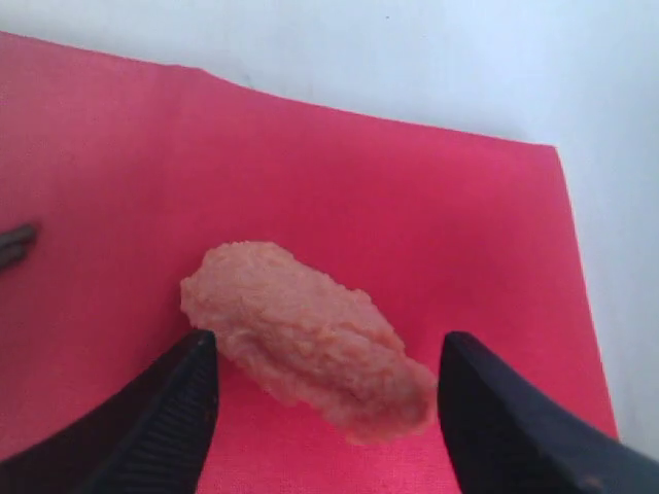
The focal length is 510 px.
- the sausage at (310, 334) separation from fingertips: 0.7 centimetres.
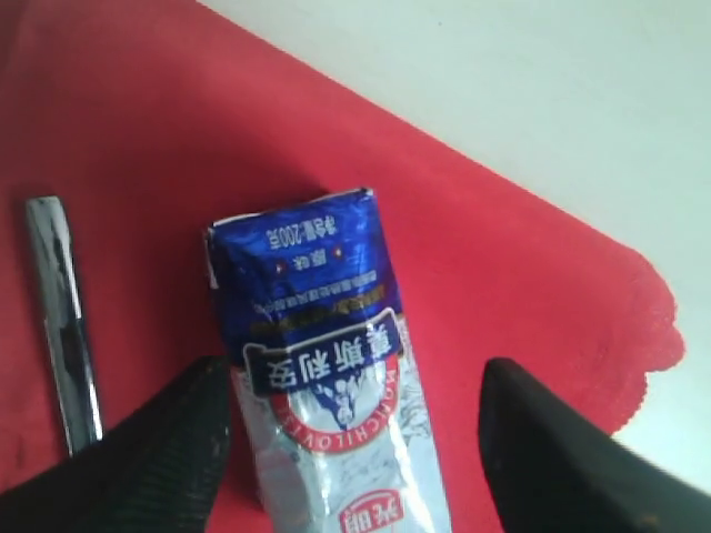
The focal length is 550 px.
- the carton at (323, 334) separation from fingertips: 2.1 centimetres.
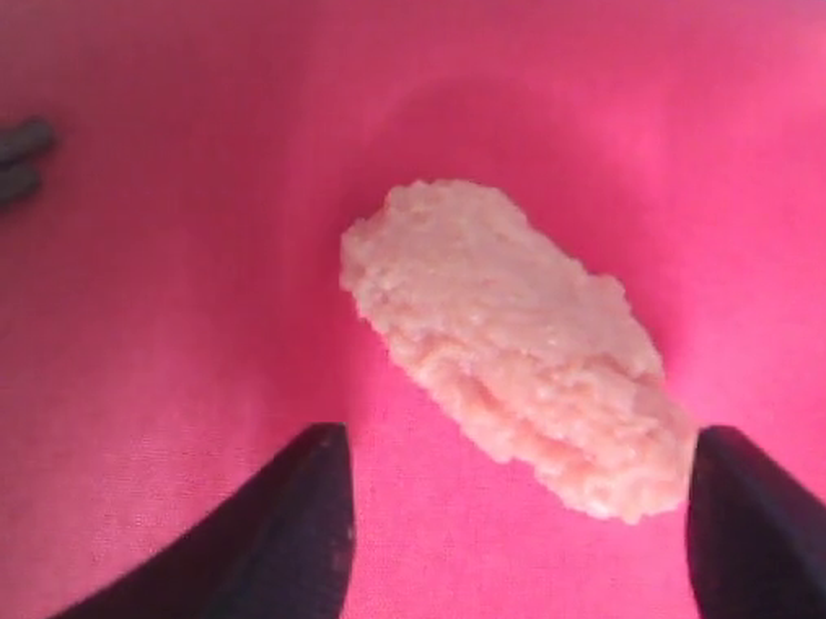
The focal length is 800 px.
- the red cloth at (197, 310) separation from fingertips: 5.6 centimetres.
